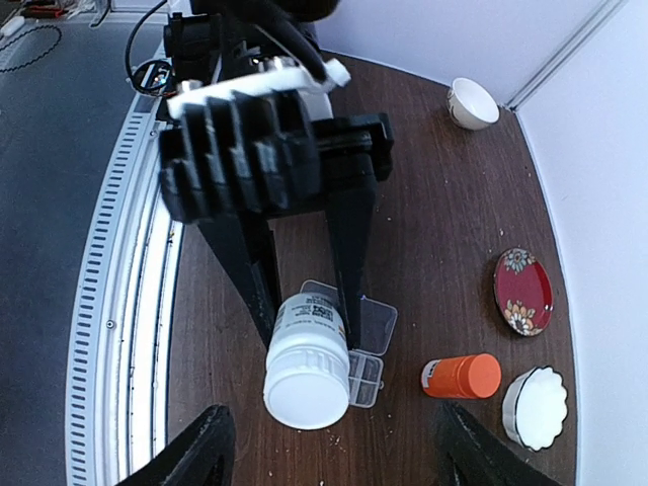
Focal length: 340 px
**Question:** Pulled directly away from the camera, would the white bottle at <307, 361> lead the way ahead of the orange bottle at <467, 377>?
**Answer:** No

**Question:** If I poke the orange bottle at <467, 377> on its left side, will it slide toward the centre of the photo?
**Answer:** No

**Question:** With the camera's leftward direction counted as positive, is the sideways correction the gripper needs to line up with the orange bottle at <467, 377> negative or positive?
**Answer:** Negative

